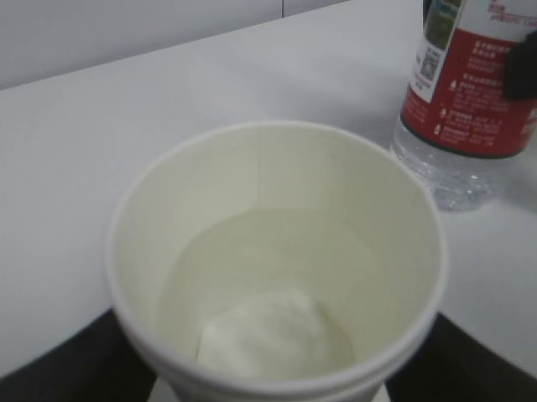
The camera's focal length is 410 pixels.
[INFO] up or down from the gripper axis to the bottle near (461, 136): up
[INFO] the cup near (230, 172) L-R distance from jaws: left by 13 mm
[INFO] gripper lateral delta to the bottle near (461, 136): right by 83 mm
